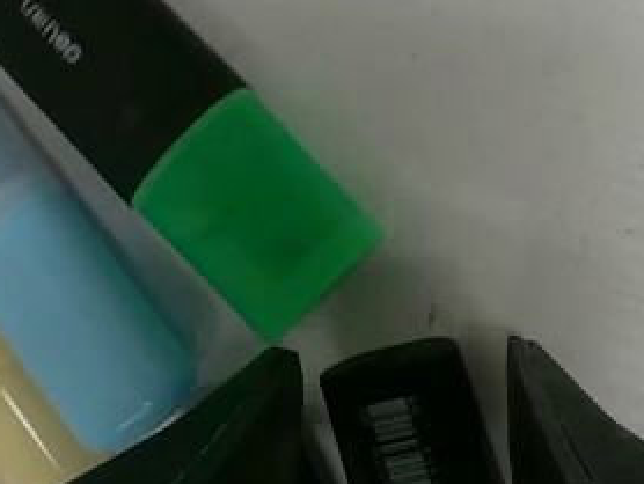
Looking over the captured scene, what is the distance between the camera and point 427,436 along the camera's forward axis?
146 mm

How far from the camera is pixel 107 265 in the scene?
15.5 centimetres

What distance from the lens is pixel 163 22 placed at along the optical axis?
144mm

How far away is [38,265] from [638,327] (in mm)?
96

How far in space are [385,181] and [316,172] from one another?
0.043 feet

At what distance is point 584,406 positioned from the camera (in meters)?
0.109

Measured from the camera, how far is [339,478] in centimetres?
16.2

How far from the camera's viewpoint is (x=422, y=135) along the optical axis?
0.145 m

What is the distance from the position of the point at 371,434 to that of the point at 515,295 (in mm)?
32

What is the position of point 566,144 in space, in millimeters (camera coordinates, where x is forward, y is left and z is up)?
(138, -38, 15)

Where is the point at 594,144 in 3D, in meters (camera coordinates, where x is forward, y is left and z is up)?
(0.137, -0.042, 0.015)

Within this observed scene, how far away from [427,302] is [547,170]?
0.030 meters

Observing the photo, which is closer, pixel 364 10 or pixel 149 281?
pixel 364 10

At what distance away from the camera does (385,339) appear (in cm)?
15.4

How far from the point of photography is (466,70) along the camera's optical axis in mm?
141

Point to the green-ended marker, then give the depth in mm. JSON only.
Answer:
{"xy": [84, 31], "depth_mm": 144}
